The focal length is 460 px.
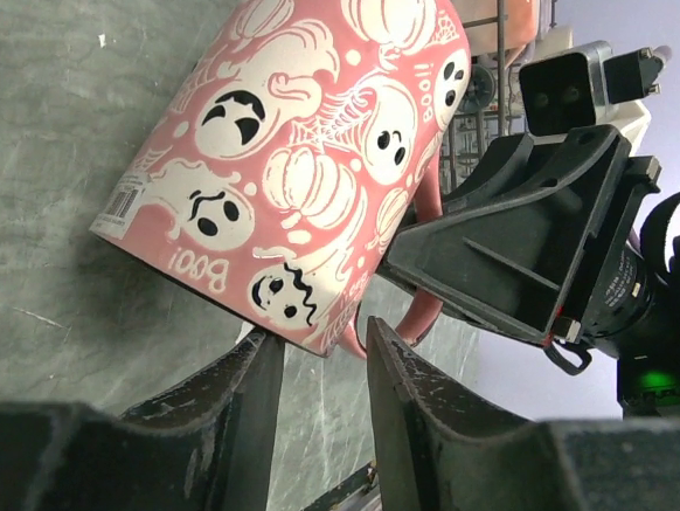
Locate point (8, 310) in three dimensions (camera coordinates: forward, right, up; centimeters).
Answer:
(13.4, -10.0, -1.7)

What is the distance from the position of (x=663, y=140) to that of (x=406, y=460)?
0.816 metres

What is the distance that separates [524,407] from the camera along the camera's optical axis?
0.761 m

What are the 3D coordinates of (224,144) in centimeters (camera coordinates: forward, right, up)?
(12.1, -3.0, 2.9)

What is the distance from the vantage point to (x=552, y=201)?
196 mm

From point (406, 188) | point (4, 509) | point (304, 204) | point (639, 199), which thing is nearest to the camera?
point (4, 509)

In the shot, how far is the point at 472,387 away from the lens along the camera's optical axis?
0.732 meters

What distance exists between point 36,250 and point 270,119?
87mm

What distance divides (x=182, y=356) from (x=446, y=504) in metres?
0.161

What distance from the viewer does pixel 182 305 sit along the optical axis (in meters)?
0.195

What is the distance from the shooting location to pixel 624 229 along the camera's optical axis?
20.4 cm

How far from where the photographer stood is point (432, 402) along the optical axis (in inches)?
3.19

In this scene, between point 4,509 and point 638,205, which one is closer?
point 4,509

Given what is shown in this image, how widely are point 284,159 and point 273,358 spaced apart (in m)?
0.054

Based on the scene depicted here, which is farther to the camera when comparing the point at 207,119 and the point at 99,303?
the point at 99,303

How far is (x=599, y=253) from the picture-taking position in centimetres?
20.2

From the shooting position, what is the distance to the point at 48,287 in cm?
14.4

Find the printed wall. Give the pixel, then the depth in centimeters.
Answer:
(297, 147), 12.2 centimeters
